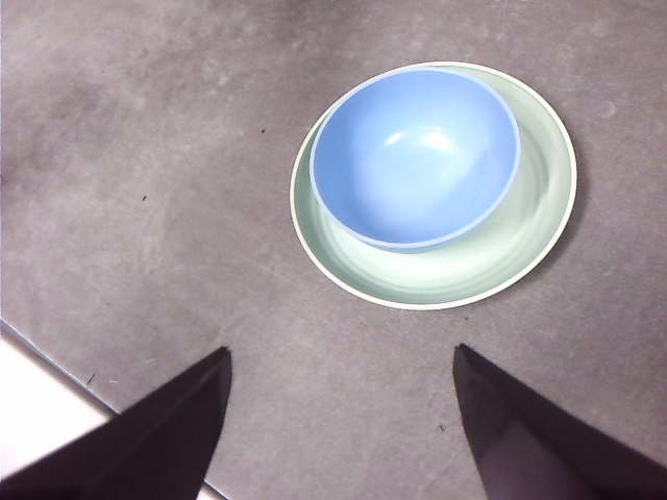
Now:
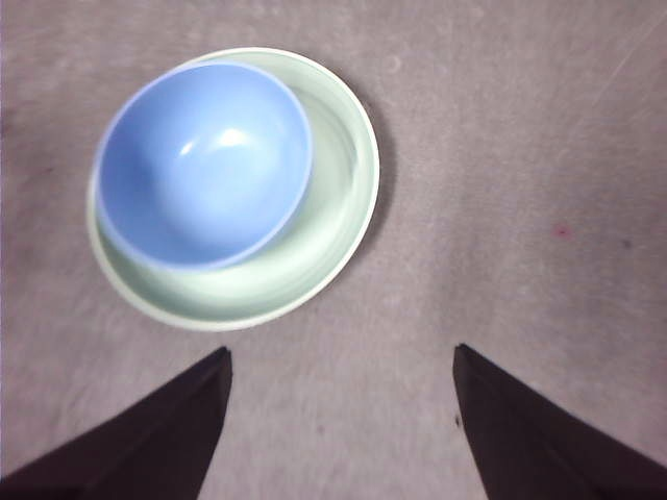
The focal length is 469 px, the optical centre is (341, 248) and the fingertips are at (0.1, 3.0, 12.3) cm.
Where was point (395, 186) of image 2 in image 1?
[579, 226]
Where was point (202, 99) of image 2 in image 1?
[417, 100]
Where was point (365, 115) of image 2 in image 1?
[571, 148]
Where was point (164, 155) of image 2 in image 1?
[370, 142]
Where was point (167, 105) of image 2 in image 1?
[385, 99]
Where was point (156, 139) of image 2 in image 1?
[367, 126]
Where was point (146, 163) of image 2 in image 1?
[353, 144]
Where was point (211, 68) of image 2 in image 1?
[433, 73]
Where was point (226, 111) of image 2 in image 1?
[437, 115]
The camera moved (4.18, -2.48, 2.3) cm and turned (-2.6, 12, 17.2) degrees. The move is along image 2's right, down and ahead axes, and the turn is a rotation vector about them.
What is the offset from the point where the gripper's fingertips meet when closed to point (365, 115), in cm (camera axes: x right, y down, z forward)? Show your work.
Same point in image 1: (571, 148)
Lens distortion: small
Corrected for the turn = (571, 148) rotated by (2.6, -12, -17.2) degrees = (423, 87)
Disparity in x = 423 - 365 = 58 px
Pixels from centre = 423 - 341 = 82 px
Depth = (focal length * move right - pixels from centre * move ahead) / disparity = (469 * 4.18 - 82 * 2.3) / 58 = (1960.42 - 188.6) / 58 = 1771.82 / 58 = 30.5 cm
Right of the camera = (x - centre x) * depth / focal length = (365 - 341) * 30.5 / 469 = 1.6 cm
Down from the camera = (y - centre y) * depth / focal length = (115 - 248) * 30.5 / 469 = -8.6 cm
From the fingertips = (right, down, depth) - fingertips = (1.6, -8.6, 30.5) - (0.1, 3.0, 12.3) = (1.5, -11.6, 18.2) cm
Between the fingers? no
